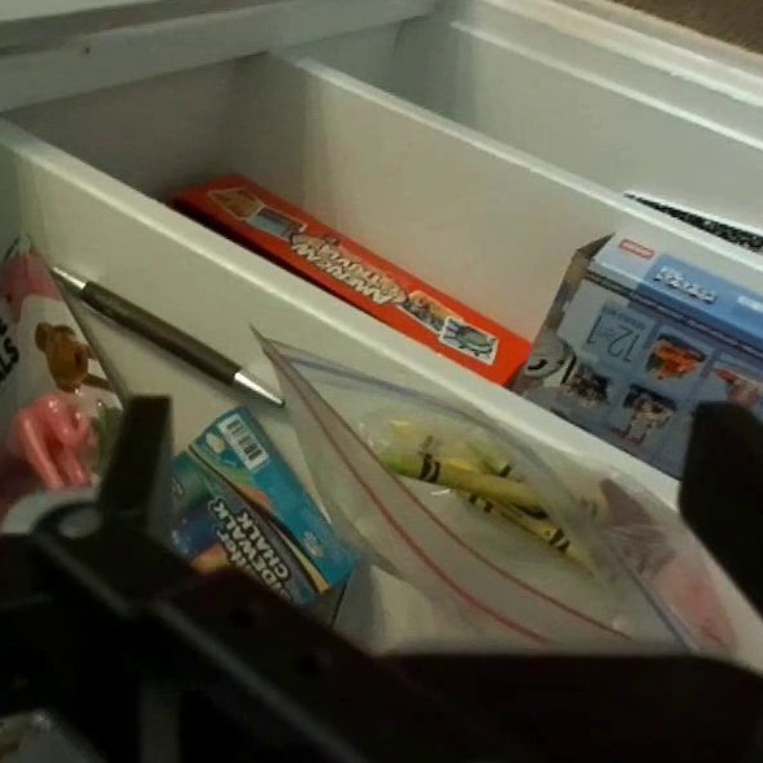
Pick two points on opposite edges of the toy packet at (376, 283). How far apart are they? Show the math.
Real span ≈ 26.8 cm
Endpoints: (197, 186), (521, 363)
Span in pixels = √((521 - 197)² + (363 - 186)²) = 369 px
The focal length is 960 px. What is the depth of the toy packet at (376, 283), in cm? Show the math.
Depth = focal length · real span / span in pixels = 960 · 26.8 / 369 = 69.7 cm
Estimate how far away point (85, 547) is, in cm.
11.1
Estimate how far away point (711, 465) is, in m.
0.151
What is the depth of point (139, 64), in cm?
57.7
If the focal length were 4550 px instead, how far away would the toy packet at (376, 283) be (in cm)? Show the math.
Depth = focal length · real span / span in pixels = 4550 · 26.8 / 369 = 330.5 cm
